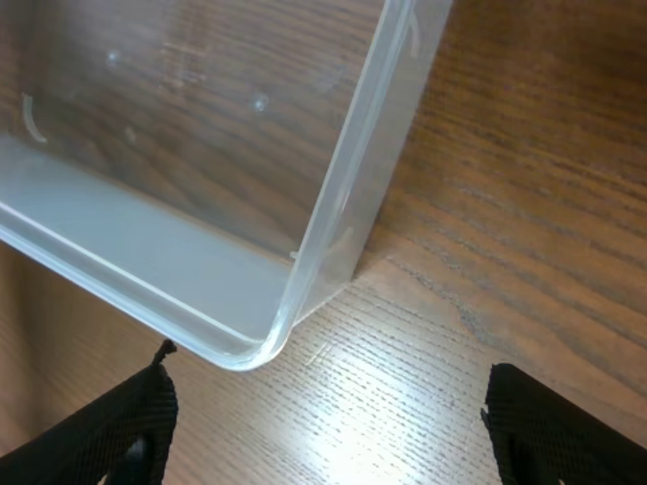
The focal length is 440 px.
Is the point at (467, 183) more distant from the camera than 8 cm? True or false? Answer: true
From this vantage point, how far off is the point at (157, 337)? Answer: 29.1 cm
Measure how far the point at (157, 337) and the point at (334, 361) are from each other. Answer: 12.7 cm
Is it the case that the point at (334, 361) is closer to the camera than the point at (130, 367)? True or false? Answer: true
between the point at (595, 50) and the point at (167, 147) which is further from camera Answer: the point at (167, 147)
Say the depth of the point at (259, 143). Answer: 25.2 cm
